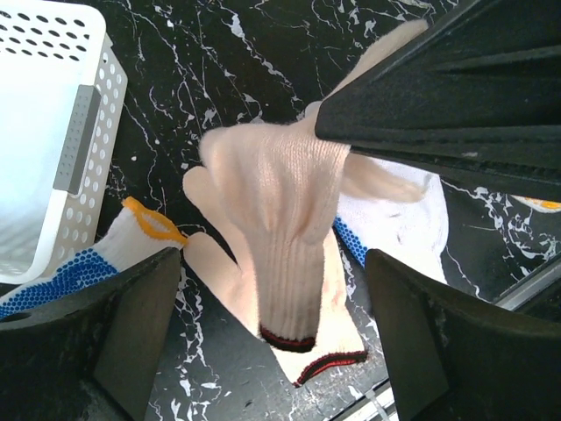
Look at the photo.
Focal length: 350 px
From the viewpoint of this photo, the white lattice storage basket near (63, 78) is 331 millimetres away.
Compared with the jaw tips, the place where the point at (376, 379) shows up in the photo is lower.
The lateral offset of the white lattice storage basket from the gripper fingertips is 206 millimetres left.
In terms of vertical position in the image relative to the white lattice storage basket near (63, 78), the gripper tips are further down.
